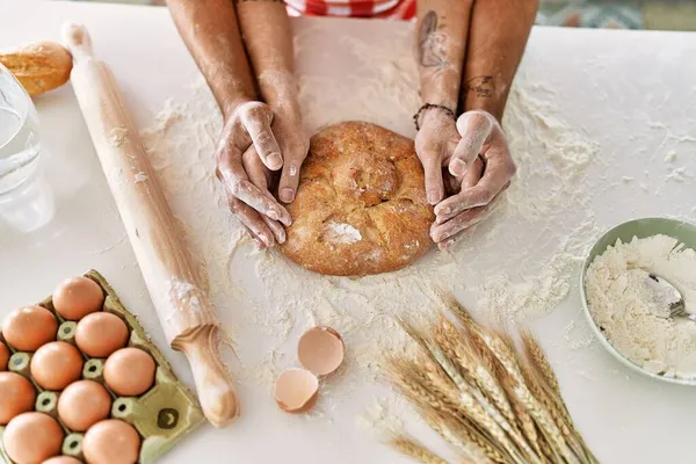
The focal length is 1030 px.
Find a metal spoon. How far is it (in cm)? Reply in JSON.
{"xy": [668, 297], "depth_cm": 98.4}
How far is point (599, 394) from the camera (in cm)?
95.7
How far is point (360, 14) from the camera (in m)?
1.251
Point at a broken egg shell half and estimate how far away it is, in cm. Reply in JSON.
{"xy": [320, 350], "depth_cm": 95.4}
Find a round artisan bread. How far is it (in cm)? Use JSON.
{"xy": [359, 203], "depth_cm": 101.5}
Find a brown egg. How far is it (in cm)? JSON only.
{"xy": [56, 365], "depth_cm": 90.4}
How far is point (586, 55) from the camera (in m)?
1.209
